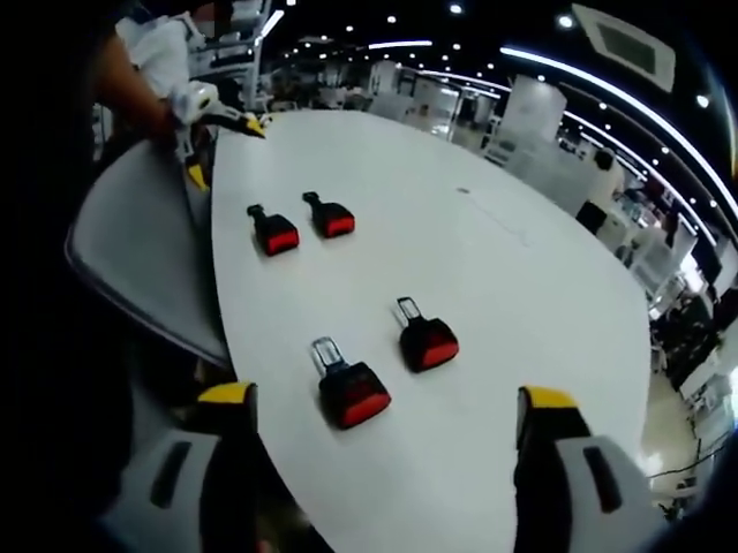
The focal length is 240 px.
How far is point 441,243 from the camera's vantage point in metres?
0.400

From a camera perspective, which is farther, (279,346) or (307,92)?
(307,92)

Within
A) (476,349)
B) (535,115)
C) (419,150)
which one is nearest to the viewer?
(476,349)

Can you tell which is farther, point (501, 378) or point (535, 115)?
point (535, 115)

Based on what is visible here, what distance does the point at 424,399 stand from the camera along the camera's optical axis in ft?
0.698

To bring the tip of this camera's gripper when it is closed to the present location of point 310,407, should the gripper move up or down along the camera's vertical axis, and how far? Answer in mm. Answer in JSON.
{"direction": "down", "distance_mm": 50}

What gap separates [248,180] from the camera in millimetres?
472

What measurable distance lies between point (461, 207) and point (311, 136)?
0.672m

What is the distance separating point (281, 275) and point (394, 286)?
0.475ft

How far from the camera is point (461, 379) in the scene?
0.233m

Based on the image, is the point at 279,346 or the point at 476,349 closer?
the point at 279,346

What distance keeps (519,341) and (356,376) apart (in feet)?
0.735

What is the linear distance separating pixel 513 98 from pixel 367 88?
9.336 ft

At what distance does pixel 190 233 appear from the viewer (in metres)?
0.296

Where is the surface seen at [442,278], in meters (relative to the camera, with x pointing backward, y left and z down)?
(-0.339, -0.093, -0.005)

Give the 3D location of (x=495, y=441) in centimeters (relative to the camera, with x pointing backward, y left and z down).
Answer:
(-18.4, -11.8, 16.0)

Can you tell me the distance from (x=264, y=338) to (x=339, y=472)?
0.150m

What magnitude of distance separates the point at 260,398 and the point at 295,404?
3.4 centimetres

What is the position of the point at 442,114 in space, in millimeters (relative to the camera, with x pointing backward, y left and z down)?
(-3975, -1326, -3396)

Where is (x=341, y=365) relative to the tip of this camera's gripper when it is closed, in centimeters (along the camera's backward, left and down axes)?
(-9.2, 3.7, 1.7)

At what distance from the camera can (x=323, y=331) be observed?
248 millimetres

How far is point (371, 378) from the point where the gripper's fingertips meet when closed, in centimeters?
7.2

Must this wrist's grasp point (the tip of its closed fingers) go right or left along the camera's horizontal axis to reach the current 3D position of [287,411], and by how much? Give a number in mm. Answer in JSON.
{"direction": "left", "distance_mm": 82}

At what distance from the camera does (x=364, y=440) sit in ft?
0.580

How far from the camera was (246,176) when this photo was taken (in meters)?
0.485

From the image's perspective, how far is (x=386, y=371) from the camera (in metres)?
0.229

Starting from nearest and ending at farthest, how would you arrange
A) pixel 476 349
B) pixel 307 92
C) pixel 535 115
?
pixel 476 349 → pixel 535 115 → pixel 307 92
